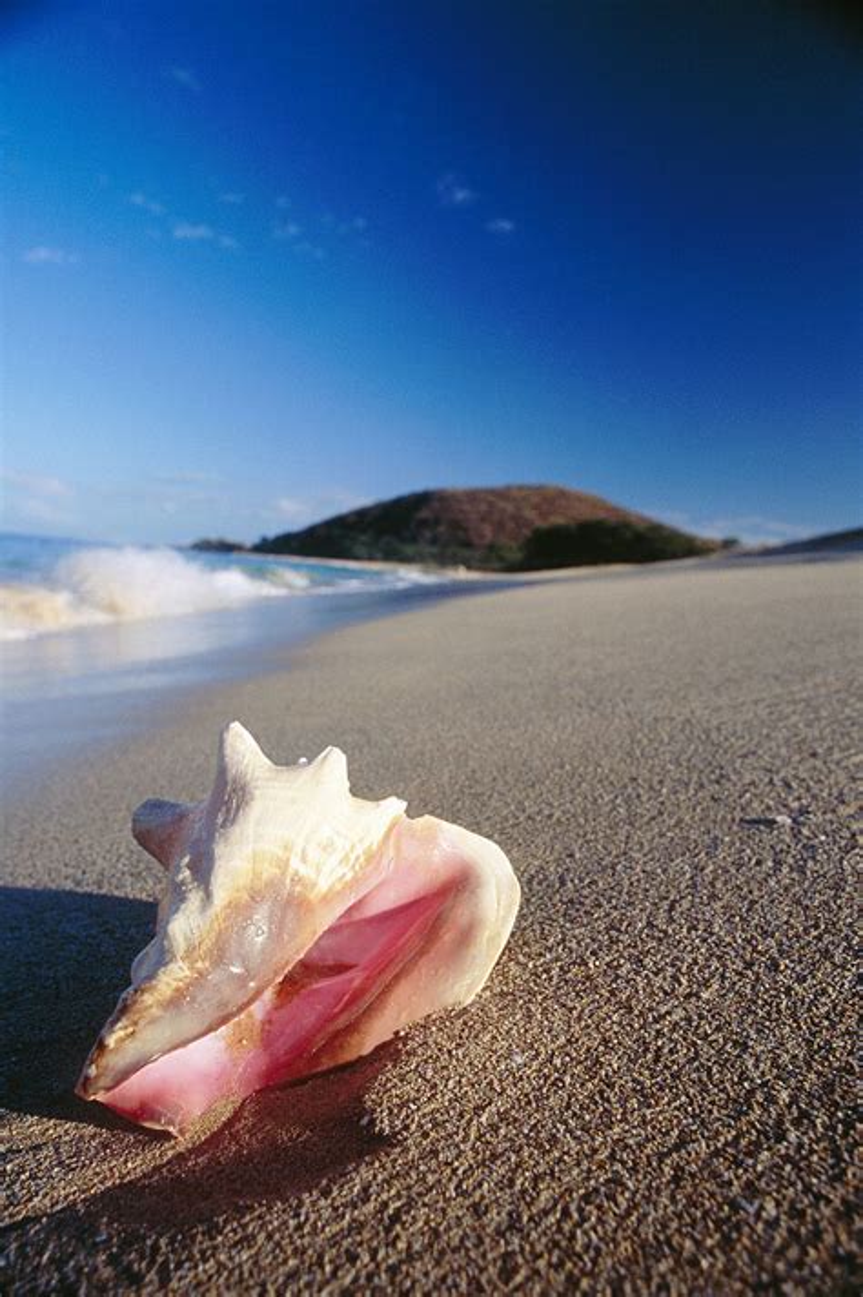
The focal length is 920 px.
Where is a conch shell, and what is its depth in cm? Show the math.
Position in the image: (290, 933)
Endpoints: (79, 1082), (457, 827)
Apparent size = sqrt((457 - 79)**2 + (1082 - 827)**2) = 456 px
Physical size ~ 19.0 cm
Depth = focal length * physical size / apparent size = 920 * 19.0 / 456 = 38.3 cm
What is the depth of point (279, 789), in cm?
39.6
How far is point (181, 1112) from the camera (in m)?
0.350
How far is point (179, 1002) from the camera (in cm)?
33.5
